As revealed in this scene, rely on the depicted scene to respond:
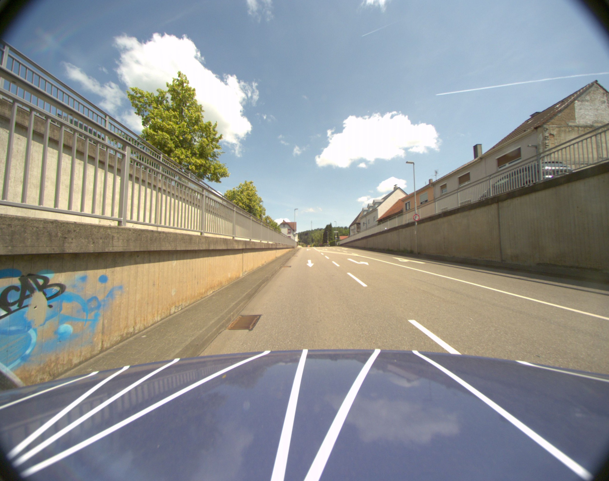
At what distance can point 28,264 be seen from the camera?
6.44 ft

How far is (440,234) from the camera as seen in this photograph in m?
15.9

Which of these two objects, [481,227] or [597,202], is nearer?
[597,202]

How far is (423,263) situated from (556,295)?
854 centimetres

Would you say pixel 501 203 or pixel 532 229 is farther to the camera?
pixel 501 203

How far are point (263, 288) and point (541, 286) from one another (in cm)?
942

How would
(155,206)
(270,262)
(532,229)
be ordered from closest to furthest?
(155,206), (532,229), (270,262)

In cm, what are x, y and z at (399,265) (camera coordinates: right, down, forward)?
(627, 149, 1436)

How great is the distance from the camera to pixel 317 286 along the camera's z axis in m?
8.19

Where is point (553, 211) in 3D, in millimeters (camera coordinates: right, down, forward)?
(9971, -1256, 8588)

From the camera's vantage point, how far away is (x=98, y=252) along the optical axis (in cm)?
262

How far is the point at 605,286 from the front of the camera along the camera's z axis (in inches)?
253

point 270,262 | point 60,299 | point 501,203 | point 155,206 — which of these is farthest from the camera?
point 270,262

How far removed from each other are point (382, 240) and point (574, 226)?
20.4 metres

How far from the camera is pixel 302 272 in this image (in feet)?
38.5

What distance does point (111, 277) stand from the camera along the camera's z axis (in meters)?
2.90

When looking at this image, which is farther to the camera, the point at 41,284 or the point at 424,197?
the point at 424,197

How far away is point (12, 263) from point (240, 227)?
7.00m

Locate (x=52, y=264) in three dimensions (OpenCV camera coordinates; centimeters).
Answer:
(-254, 22, 214)

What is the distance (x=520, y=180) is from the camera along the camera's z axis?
9957 millimetres

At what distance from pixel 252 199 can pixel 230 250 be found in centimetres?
2260

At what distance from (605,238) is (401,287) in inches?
267

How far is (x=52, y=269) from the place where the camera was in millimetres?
2141
